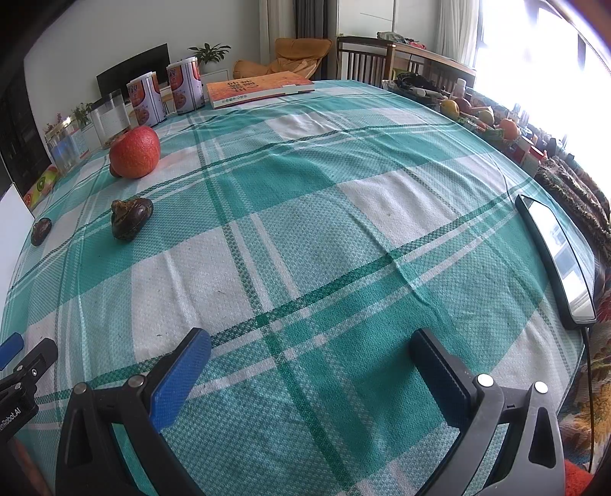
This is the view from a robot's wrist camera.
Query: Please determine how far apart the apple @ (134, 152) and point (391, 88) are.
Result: 75.4 centimeters
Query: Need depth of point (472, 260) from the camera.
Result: 13.9 centimeters
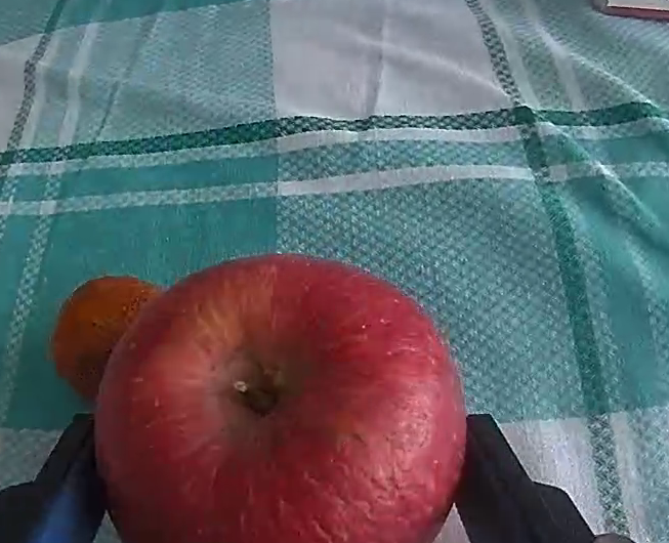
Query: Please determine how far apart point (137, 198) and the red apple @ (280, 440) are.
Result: 11.7 centimeters
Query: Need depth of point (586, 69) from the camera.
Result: 19.8 centimeters
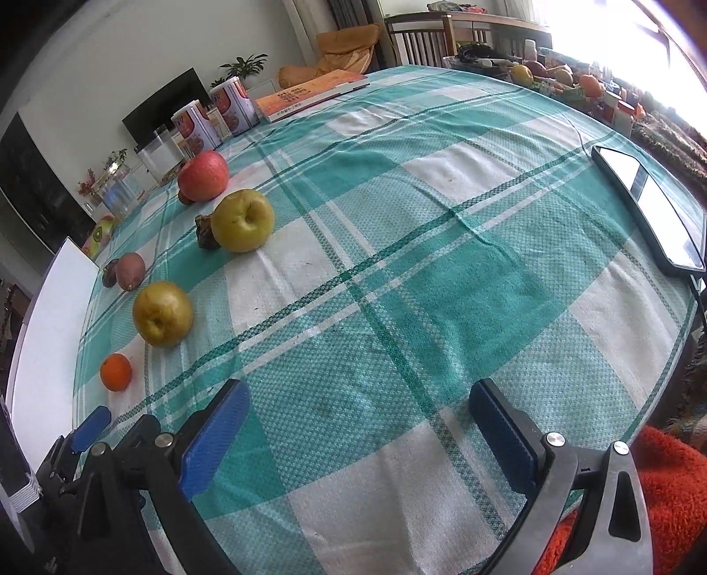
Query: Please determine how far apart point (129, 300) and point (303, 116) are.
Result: 37.8 centimeters
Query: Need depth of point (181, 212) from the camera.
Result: 30.0 centimeters
